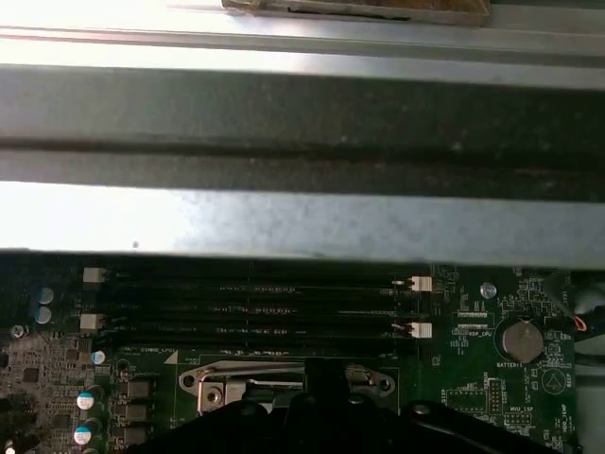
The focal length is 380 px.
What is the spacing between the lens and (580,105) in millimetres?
38

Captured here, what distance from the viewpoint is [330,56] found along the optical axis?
0.22 meters

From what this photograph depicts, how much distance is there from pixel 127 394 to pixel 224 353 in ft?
0.16

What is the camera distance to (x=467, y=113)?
0.04 meters

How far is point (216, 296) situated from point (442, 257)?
156 mm

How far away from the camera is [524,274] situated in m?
0.19

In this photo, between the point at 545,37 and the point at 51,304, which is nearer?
the point at 51,304

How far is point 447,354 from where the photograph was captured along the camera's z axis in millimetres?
183

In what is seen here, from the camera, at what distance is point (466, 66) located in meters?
0.22

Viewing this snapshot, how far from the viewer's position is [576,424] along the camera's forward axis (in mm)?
182

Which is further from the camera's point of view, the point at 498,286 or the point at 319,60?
the point at 319,60

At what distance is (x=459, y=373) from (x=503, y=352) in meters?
0.02

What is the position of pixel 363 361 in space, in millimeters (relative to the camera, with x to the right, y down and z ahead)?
(30, 63, 181)

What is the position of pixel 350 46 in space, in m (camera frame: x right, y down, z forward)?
(0.030, -0.110, 0.224)

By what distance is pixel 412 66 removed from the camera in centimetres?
22.3

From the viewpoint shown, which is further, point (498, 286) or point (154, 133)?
point (498, 286)

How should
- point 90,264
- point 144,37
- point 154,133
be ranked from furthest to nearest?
1. point 144,37
2. point 90,264
3. point 154,133

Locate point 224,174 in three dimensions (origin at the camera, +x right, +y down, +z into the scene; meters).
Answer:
(-0.008, -0.006, 0.037)

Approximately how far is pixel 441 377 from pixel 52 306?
0.19 metres

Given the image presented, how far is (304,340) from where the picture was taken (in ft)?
0.59

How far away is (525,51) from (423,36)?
0.06 metres

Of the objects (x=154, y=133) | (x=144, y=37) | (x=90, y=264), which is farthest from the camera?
(x=144, y=37)
